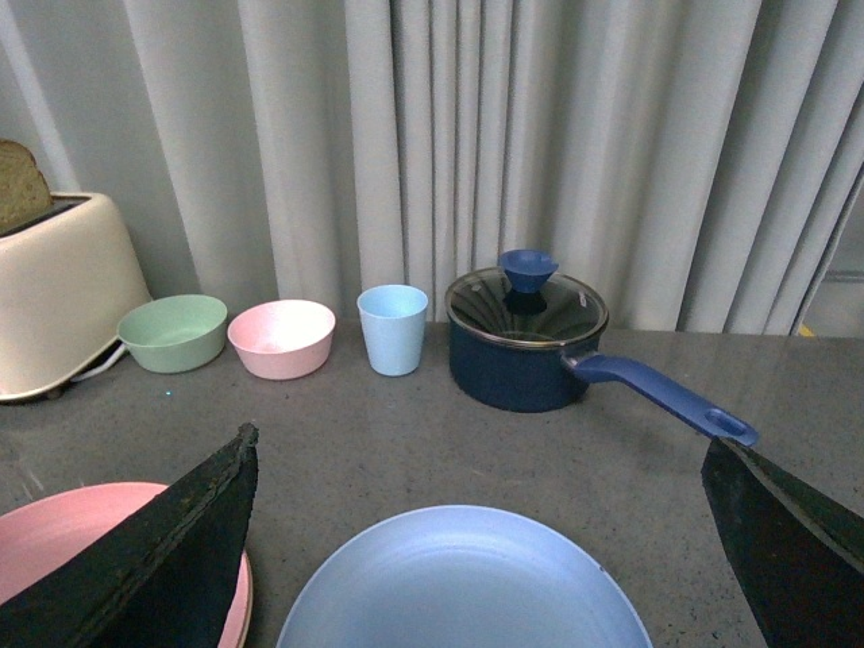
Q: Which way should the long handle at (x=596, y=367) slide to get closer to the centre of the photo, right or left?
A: Left.
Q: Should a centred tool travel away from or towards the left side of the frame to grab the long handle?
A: Away from.
